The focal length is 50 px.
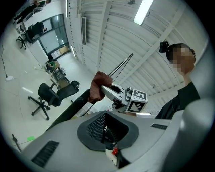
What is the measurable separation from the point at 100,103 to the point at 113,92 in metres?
3.531

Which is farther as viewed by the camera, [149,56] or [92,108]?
[92,108]

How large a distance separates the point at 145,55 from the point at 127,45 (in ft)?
2.044

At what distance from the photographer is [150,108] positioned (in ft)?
7.974

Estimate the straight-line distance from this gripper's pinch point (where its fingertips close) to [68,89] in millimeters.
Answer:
1262

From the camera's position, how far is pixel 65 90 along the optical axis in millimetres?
980

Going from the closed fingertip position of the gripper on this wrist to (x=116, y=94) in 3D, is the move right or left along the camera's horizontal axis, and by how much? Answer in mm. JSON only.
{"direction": "right", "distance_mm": 30}

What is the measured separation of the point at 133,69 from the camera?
5.448ft

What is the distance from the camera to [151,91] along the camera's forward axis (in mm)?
1727

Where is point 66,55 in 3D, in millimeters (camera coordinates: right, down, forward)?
(-3712, -2751, 3615)

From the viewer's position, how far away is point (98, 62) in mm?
2689

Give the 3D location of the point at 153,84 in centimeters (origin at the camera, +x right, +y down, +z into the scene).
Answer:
(175.9, -3.5, 150.2)

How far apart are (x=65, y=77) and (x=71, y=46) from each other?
2331mm

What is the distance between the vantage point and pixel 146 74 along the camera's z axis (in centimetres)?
149.6

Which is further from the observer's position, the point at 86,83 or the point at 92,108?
the point at 86,83

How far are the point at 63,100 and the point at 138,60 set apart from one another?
12.422 feet

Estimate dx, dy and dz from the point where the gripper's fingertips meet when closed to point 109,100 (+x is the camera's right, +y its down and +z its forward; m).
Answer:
(0.222, 1.062, 3.603)

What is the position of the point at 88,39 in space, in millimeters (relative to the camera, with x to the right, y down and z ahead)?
(-948, -2358, 2013)

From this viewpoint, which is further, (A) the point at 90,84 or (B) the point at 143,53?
(A) the point at 90,84

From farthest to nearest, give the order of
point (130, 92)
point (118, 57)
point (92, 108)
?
point (92, 108), point (118, 57), point (130, 92)

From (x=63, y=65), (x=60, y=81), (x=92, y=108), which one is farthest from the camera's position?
(x=63, y=65)

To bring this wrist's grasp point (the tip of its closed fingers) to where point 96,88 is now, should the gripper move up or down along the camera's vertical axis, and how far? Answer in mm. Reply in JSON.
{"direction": "up", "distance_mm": 39}

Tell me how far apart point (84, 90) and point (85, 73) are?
4.803ft

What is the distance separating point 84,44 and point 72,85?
228.1 cm

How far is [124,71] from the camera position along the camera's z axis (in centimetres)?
210.1

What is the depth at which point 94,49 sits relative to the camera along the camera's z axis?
7.603 ft

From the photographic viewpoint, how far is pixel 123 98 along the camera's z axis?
7.51 inches
